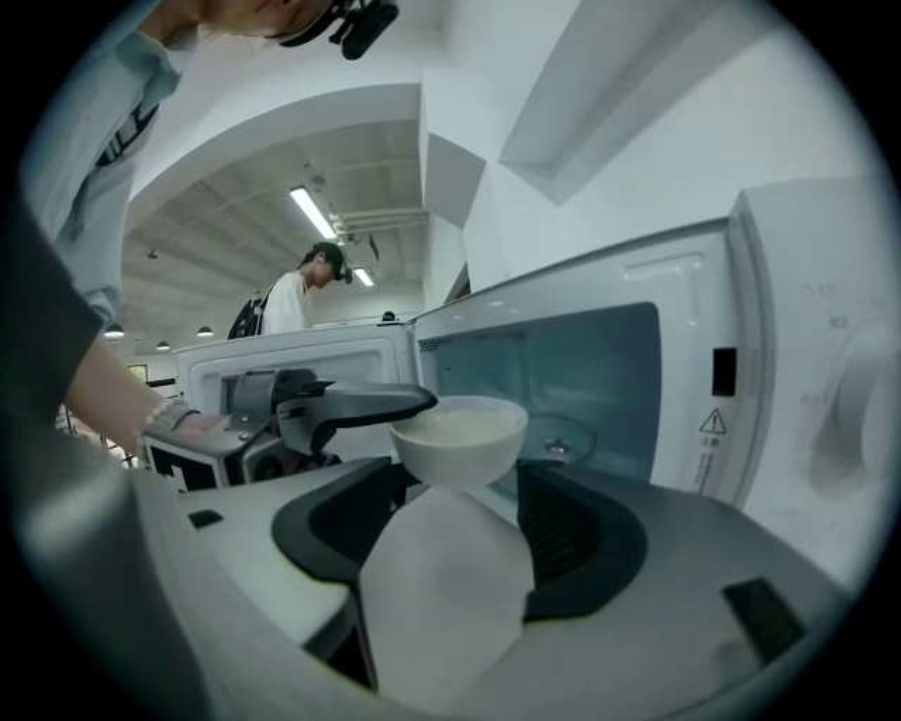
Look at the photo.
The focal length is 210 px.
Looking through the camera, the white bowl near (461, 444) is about 4.1 inches away.
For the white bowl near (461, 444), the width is 3.0 inches.
